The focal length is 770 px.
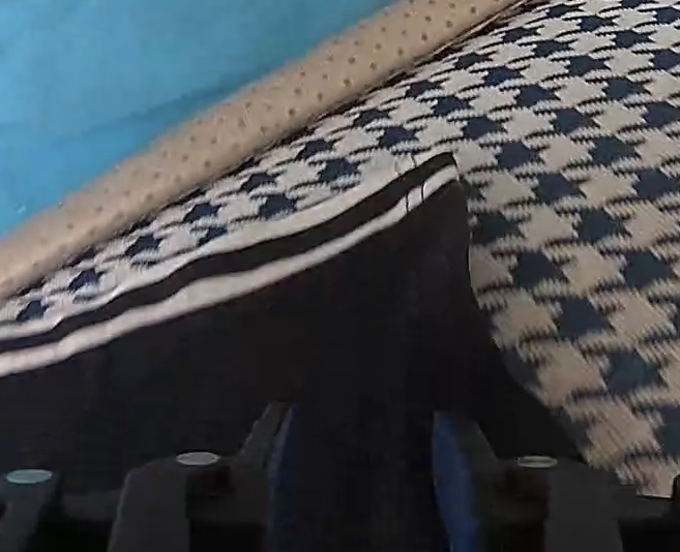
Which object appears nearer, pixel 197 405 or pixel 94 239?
pixel 197 405

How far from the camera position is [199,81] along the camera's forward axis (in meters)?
0.318

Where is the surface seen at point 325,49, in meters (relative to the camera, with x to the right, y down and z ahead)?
(-0.007, -0.097, 0.321)

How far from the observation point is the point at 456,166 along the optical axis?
0.846ft

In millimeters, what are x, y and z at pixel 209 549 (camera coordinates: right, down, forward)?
(-15, 32, 86)

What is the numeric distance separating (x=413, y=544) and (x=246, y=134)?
0.643ft

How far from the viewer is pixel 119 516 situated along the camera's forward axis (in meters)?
0.083

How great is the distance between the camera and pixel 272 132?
30.5 centimetres

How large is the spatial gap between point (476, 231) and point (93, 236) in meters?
0.149

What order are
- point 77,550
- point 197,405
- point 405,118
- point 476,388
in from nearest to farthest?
1. point 77,550
2. point 476,388
3. point 197,405
4. point 405,118

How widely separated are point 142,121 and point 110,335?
0.112 metres

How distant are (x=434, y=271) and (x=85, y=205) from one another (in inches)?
6.24

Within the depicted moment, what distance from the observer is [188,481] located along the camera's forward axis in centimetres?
9.2

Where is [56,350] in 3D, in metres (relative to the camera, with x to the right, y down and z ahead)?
(-0.095, 0.026, 0.245)

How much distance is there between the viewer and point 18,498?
0.084 metres

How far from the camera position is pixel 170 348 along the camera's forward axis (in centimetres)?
22.8

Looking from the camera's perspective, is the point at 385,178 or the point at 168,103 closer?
the point at 385,178

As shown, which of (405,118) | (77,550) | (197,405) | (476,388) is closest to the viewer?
(77,550)

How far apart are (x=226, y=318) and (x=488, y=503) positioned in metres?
0.147

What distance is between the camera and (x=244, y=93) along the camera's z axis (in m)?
0.314

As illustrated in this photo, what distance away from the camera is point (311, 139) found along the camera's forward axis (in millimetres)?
302

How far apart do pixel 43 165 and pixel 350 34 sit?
5.63 inches
